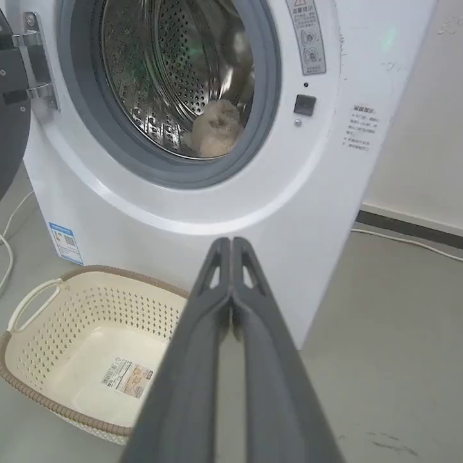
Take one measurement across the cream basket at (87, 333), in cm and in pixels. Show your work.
Physical size ≈ 25.2 cm
Edge pixels: (54, 412), (115, 269)
Size in pixels = sqrt((115 - 54)^2 + (412 - 269)^2) = 155 px
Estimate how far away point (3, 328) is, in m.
0.66
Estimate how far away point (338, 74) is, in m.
0.34
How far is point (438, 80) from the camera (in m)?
0.73
